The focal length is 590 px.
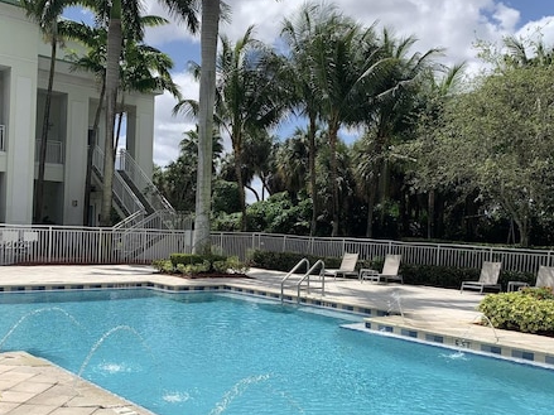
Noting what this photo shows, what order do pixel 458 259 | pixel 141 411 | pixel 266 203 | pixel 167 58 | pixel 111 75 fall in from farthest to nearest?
pixel 266 203 > pixel 167 58 > pixel 111 75 > pixel 458 259 > pixel 141 411

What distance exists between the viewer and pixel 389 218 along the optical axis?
27.3 meters

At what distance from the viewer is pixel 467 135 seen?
16.6m

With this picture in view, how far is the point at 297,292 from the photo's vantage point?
13.8m

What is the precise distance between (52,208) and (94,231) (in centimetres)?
727

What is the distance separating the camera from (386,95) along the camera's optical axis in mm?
21888

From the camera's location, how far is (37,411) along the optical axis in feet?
15.6

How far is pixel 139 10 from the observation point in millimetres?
21286

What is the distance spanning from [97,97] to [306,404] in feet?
72.1

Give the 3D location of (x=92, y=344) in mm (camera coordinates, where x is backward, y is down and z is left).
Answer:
(-8893, 2090, 2799)

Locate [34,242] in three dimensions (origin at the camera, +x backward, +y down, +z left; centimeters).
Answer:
(-1858, 112, 761)

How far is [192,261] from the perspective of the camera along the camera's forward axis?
17.1 m

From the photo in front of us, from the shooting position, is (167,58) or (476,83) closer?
(476,83)

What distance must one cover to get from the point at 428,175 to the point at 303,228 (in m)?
9.46

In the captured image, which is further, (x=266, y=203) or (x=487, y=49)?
(x=266, y=203)

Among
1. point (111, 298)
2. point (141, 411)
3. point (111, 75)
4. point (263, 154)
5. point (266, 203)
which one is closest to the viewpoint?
point (141, 411)

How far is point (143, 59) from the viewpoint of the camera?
23.5 metres

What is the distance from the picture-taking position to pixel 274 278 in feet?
57.7

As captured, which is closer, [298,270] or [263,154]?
[298,270]

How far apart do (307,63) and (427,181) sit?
6190mm

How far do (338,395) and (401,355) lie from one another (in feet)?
8.00

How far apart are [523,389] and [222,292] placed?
9.23 metres

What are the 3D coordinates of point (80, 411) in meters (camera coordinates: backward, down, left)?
(-4.79, 1.68, 1.62)
